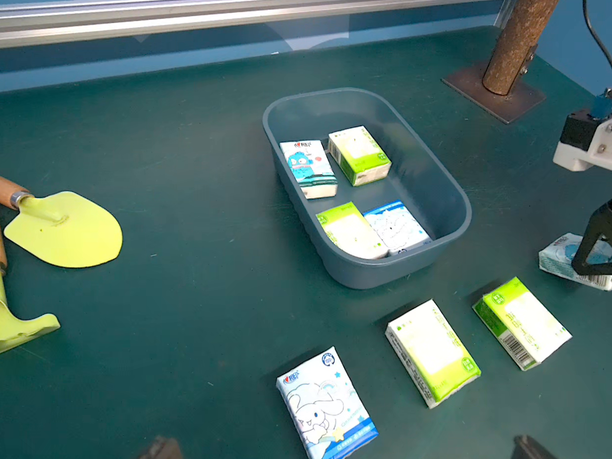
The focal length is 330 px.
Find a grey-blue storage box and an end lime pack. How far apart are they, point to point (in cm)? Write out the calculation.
Grey-blue storage box: at (307, 115), depth ≈ 41.3 cm
End lime pack: at (519, 320), depth ≈ 31.0 cm
Difference in the image plane ≈ 30.1 cm
Depth difference = 41.3 - 31.0 = 10.3 cm
Total distance = √(difference in the image plane² + depth difference²) = √(30.1² + 10.3²) = 31.8 cm
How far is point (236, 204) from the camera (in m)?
0.369
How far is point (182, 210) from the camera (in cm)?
35.6
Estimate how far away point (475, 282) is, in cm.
35.6
